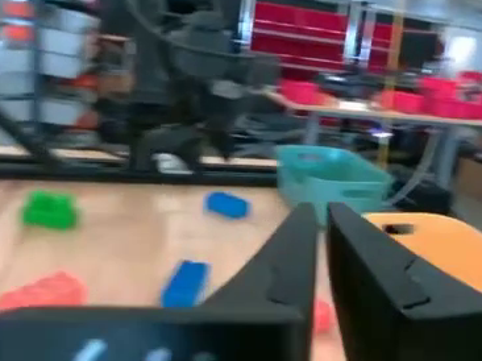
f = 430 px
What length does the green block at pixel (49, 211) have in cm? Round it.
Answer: 6 cm
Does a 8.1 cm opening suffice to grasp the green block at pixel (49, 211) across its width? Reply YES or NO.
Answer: YES
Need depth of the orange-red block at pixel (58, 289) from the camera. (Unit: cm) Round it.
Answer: 38 cm
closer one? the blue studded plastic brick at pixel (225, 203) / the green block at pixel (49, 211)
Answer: the green block
